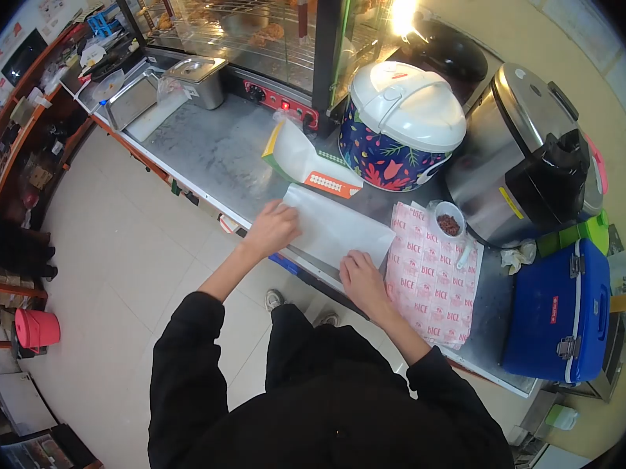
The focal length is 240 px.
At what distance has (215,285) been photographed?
14.29 inches

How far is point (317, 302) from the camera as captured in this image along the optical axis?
133.9 cm

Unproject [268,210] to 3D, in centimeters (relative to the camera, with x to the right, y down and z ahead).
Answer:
(-8.3, -4.5, 44.0)

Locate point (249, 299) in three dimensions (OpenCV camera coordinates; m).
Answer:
(-0.343, 0.351, 1.231)

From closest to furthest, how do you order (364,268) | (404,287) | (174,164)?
(364,268), (404,287), (174,164)

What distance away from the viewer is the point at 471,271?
0.509 meters

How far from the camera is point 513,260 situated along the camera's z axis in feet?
1.628

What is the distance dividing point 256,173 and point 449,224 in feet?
1.544

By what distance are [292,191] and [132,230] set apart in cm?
173.5

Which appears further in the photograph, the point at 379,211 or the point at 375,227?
the point at 379,211

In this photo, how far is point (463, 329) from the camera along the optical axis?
447 mm

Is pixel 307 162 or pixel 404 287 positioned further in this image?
pixel 307 162

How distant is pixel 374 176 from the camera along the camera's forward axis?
50.2 cm

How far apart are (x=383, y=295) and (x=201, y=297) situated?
0.309m

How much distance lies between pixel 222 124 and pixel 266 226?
0.391 metres

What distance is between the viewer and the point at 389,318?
0.373m

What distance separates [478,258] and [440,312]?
20.0 centimetres

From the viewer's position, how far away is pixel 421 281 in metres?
0.486

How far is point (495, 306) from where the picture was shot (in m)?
0.484

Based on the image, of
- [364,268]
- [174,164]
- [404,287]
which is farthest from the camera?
[174,164]

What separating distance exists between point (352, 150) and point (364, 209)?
138mm

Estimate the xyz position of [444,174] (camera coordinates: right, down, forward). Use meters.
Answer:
(0.330, -0.151, 0.528)

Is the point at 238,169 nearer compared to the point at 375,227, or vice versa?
the point at 375,227
